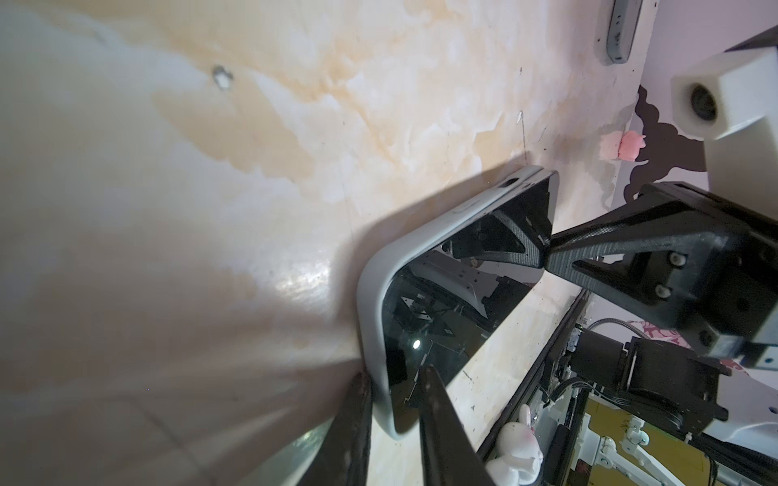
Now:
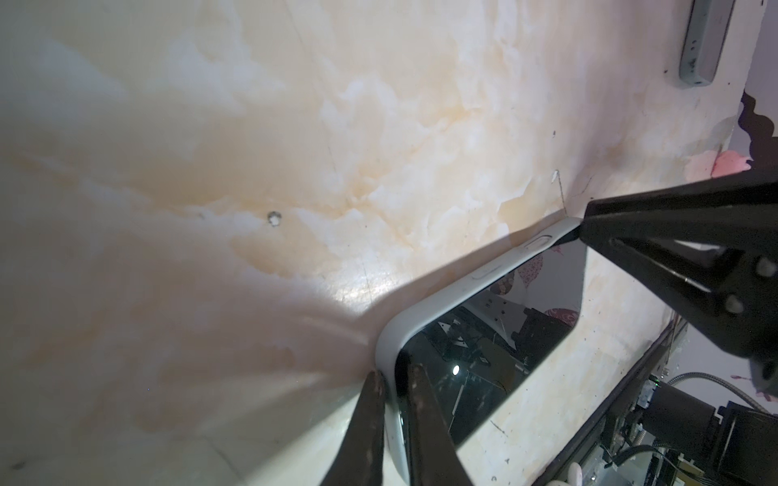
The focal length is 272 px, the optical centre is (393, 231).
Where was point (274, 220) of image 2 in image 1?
[222, 80]
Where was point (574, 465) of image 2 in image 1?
[524, 406]
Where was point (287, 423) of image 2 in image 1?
[249, 374]
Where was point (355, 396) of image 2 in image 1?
[332, 340]
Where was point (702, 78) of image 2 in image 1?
[622, 54]
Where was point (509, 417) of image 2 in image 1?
[475, 364]
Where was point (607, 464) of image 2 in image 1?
[545, 404]
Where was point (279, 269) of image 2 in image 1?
[232, 157]
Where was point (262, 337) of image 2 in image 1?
[210, 253]
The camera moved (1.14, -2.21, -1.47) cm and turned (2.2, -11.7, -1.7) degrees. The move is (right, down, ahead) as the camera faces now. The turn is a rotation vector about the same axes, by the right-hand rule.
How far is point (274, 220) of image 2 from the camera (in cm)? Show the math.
Match in image 1: (222, 80)
Lens distortion: small, but non-square pixels can throw off triangulation
Estimated depth ≈ 7.1 cm
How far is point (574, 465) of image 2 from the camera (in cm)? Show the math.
Match in image 1: (524, 406)
Lens distortion: small, but non-square pixels can throw off triangulation
Estimated depth ≈ 24.3 cm
